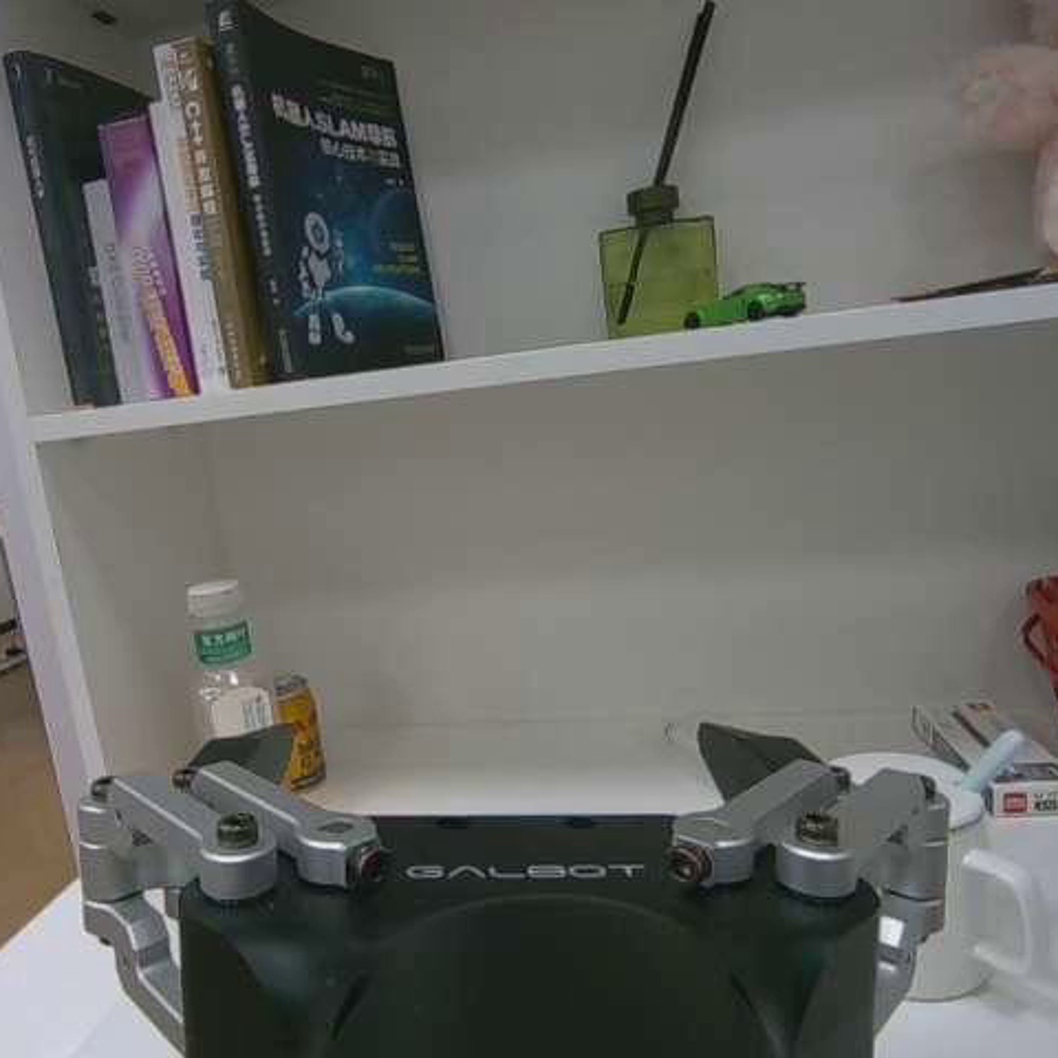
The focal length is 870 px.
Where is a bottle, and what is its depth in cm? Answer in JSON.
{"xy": [662, 258], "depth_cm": 68.6}
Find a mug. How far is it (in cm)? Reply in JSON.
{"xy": [975, 957], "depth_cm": 42.4}
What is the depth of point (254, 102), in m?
0.587
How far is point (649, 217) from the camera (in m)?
0.683
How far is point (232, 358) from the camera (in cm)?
61.3
